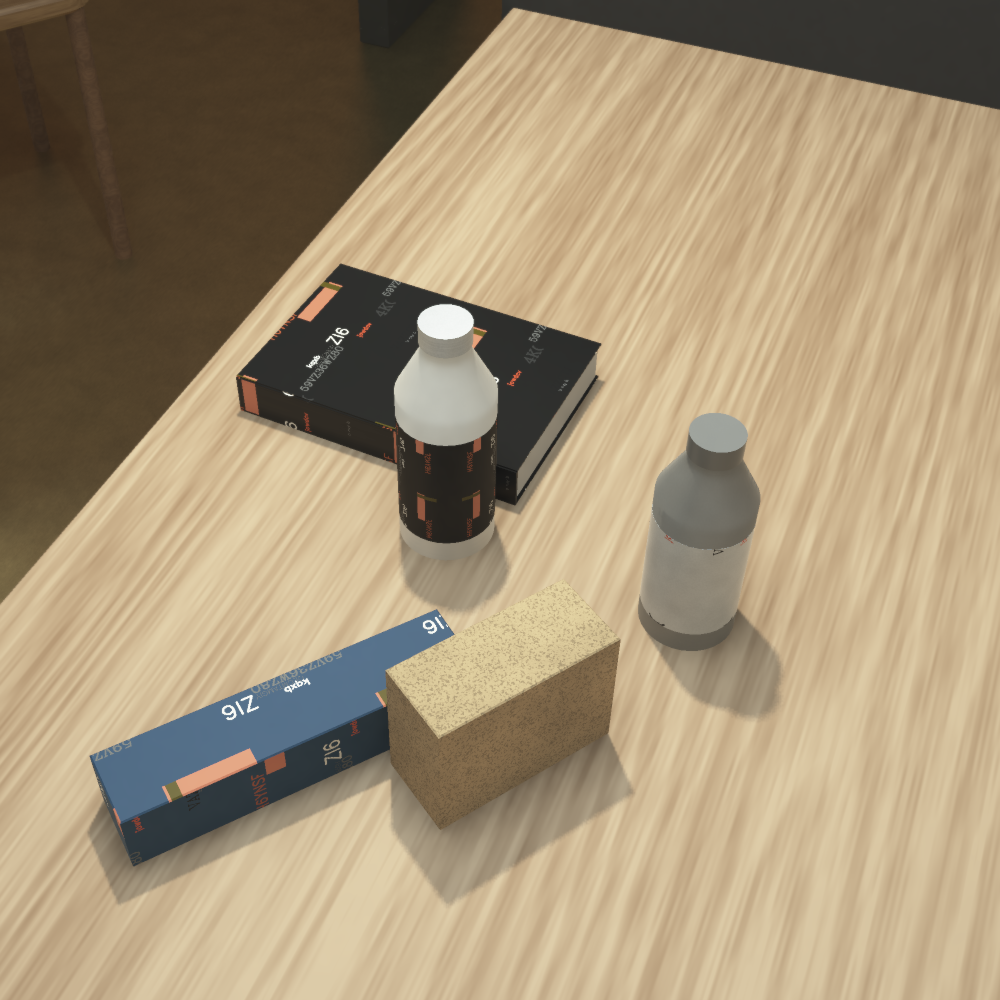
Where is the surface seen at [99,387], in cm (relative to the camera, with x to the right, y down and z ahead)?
(-59.6, -16.7, 210.9)

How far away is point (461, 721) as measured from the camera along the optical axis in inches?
26.35

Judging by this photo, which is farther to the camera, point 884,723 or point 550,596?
point 884,723

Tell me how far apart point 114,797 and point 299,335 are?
1.218 ft

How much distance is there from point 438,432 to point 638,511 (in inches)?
6.54

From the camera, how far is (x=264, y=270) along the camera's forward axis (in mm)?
2320

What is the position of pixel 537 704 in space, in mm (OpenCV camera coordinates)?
(18, 101, 698)

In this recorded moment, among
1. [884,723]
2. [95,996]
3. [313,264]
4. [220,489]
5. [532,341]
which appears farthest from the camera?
[313,264]

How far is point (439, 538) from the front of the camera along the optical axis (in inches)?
32.95

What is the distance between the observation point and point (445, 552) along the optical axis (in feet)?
2.774

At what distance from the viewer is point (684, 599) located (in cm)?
77.6

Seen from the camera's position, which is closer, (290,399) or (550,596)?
(550,596)

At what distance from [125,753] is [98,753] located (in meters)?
0.013

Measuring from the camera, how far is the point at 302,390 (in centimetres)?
91.1

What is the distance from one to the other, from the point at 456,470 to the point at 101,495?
240 mm

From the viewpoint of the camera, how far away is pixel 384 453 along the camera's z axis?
0.905 metres

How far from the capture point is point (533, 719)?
0.705 meters

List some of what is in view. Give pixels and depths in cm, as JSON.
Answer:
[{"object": "book", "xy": [371, 344], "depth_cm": 94.5}]
